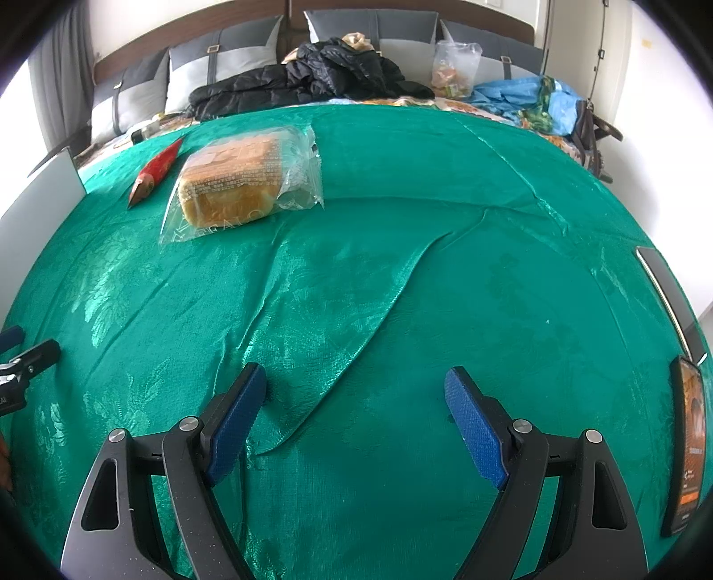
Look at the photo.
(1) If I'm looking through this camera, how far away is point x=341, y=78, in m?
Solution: That's 0.652 m.
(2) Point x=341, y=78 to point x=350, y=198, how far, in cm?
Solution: Straight line: 74.0 cm.
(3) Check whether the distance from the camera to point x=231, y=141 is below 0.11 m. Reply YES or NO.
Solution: NO
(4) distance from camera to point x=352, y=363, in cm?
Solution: Depth: 12.8 cm.
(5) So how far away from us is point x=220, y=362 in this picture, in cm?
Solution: 12.6 cm or so.
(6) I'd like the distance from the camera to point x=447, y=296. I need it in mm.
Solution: I'd say 152 mm.
